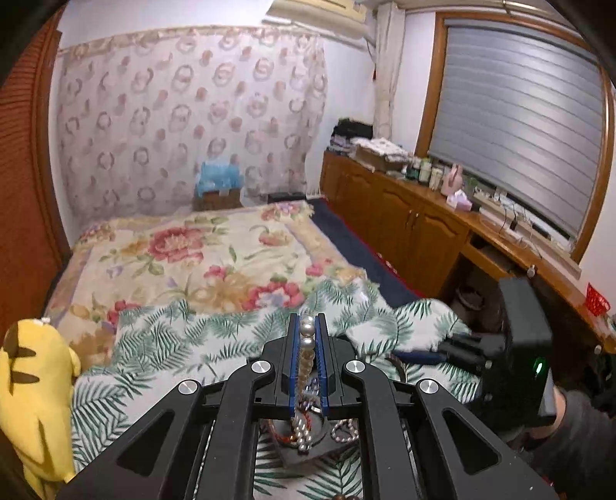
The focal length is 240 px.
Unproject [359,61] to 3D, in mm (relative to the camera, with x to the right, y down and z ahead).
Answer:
(488, -1901, 1603)

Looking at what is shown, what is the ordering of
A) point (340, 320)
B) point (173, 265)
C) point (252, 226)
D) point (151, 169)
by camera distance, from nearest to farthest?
point (340, 320) < point (173, 265) < point (252, 226) < point (151, 169)

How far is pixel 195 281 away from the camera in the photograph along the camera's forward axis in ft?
2.543

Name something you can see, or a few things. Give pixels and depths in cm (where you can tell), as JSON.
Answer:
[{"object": "pearl necklace", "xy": [307, 334]}, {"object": "black box", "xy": [308, 454]}, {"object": "leafy cloth", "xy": [162, 346], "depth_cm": 48.8}]

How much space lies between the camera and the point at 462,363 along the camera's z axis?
176 mm

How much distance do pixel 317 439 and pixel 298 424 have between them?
30mm

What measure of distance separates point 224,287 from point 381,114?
1891 mm

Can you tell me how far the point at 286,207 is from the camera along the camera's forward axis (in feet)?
4.460

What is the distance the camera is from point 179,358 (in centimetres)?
48.1

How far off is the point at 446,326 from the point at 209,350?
551mm

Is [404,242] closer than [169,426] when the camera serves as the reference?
No

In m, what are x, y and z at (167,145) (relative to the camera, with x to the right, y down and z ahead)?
(-1.070, -0.884, 1.418)

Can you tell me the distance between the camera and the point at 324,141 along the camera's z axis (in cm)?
202.2

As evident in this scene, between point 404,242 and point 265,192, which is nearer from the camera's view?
point 404,242

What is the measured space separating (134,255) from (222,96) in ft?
4.503

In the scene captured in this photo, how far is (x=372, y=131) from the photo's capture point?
1.843m

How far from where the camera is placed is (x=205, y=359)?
510 mm

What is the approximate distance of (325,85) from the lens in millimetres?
1650
